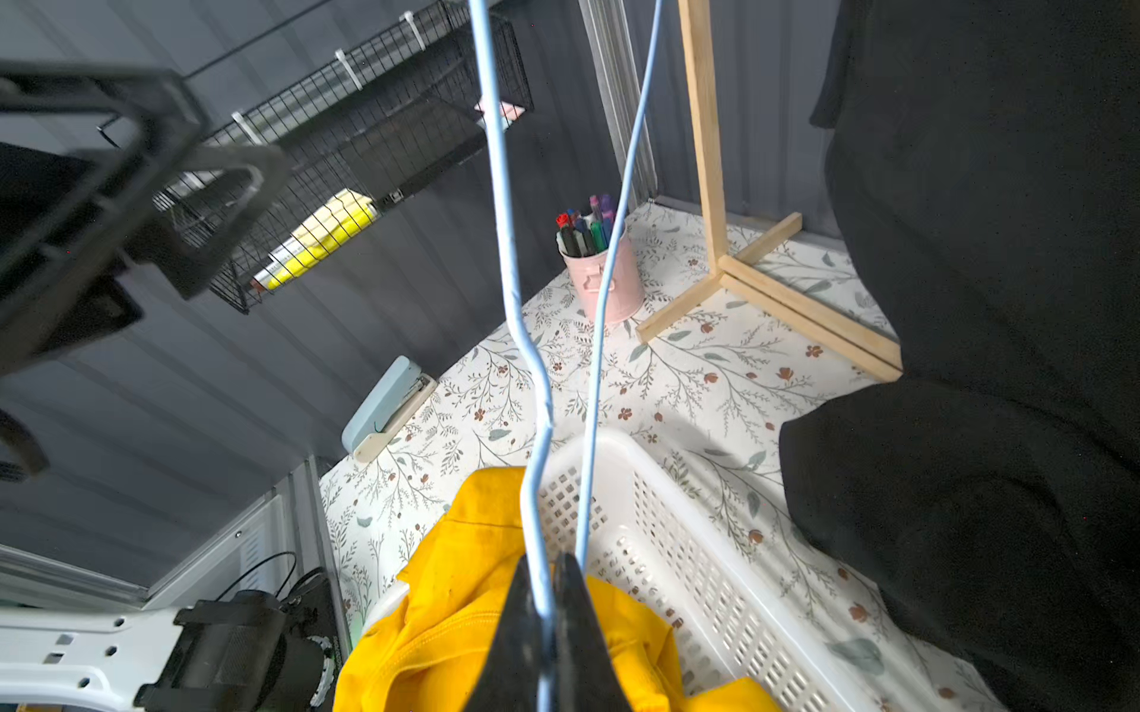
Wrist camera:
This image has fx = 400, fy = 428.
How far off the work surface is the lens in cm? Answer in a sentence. The camera is 39 centimeters above the work surface.
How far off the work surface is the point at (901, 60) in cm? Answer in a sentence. Measured up from the work surface, the point at (901, 60) is at 26 centimeters.
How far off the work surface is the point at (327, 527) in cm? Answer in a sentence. The point at (327, 527) is 0 centimeters above the work surface.
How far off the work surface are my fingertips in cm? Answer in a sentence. The fingertips are 30 centimeters off the work surface.
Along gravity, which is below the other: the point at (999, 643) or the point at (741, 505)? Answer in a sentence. The one that's lower is the point at (741, 505).
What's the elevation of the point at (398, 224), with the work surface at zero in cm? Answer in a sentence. Relative to the work surface, the height of the point at (398, 224) is 20 centimeters.
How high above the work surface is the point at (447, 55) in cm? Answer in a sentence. Relative to the work surface, the height of the point at (447, 55) is 33 centimeters.
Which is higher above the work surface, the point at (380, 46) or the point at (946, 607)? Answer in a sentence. The one that's higher is the point at (380, 46).
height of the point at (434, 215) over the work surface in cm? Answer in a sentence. Relative to the work surface, the height of the point at (434, 215) is 18 centimeters.
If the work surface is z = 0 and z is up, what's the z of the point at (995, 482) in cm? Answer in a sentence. Relative to the work surface, the height of the point at (995, 482) is 6 centimeters.
